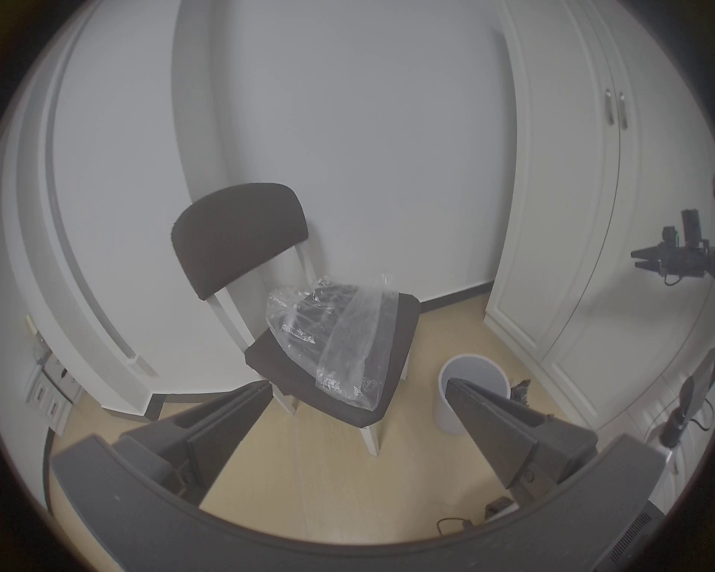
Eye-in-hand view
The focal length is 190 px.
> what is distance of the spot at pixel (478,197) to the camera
It's 0.811 m away.
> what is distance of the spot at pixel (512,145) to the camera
It's 0.683 m away.
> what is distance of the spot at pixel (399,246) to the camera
It's 0.856 m away.
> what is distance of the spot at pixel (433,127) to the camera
It's 0.606 m away.
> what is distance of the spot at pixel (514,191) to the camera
It's 0.592 m away.
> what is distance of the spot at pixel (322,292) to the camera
It's 0.527 m away.
